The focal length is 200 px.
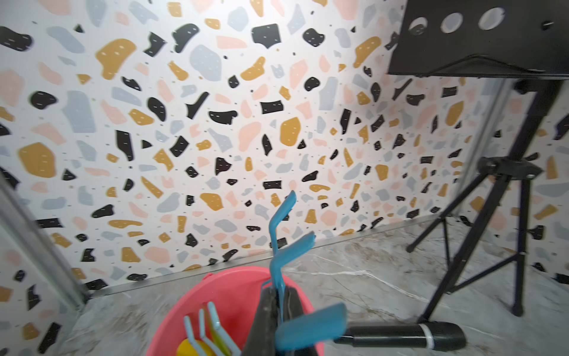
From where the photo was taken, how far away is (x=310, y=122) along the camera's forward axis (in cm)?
48.7

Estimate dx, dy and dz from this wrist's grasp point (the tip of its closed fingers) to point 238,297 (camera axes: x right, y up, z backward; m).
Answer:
(-0.072, -0.127, -0.244)

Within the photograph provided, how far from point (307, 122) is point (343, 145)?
123mm

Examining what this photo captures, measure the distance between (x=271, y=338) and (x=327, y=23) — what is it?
0.51 meters

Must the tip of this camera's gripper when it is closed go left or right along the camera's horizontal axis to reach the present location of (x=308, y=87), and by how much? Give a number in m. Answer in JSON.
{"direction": "right", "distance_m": 0.062}

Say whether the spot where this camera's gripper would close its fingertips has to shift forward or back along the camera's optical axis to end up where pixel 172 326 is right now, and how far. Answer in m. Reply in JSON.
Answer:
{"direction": "forward", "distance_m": 0.173}

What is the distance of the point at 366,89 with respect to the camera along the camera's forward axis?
1.601 ft

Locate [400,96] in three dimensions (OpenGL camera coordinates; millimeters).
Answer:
(311, 216, -518)

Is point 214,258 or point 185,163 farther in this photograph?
point 214,258

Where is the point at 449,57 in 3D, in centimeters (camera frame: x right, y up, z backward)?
(24.1, 17.2, -28.6)

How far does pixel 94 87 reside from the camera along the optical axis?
354mm

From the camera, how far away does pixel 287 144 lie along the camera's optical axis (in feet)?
1.63

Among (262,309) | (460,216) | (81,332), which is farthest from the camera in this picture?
(460,216)

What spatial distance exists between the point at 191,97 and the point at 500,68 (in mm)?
490

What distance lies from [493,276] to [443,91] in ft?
1.53

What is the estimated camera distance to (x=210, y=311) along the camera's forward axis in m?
0.26

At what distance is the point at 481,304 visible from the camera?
1.457ft

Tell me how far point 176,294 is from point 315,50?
24.52 inches

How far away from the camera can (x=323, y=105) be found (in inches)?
18.85

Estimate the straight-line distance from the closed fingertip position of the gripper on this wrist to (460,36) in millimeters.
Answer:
388

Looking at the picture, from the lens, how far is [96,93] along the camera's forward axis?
358 mm

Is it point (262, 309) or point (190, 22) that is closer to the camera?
point (262, 309)

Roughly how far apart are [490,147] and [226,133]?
0.80 m

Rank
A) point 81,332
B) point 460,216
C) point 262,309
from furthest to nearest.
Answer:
point 460,216 → point 81,332 → point 262,309

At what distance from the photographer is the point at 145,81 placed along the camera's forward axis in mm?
370

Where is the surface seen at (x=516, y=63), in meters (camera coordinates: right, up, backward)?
(0.297, 0.144, -0.252)
